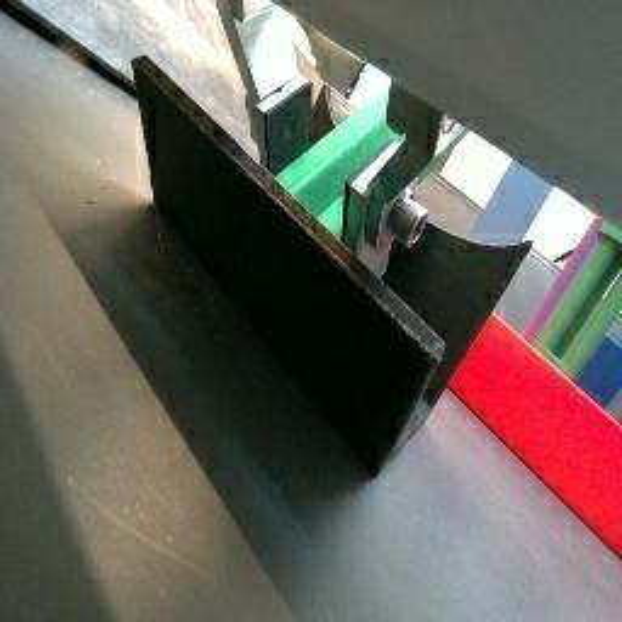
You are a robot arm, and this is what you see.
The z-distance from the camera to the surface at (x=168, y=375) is 84 millimeters.
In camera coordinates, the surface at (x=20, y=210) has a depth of 93 millimeters.
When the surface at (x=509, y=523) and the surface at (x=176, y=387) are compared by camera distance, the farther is the surface at (x=509, y=523).
